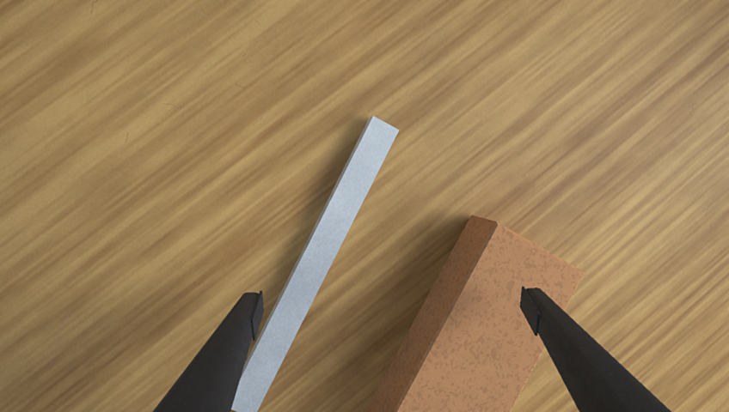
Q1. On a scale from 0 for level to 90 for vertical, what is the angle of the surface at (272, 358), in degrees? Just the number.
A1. 0

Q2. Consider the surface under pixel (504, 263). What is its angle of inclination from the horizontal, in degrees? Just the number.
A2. 0

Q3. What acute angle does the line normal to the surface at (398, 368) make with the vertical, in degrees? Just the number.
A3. 90

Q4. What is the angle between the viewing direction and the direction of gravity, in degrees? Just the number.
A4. 12

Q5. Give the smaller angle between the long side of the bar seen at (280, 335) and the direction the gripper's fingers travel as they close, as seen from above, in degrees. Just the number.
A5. 62

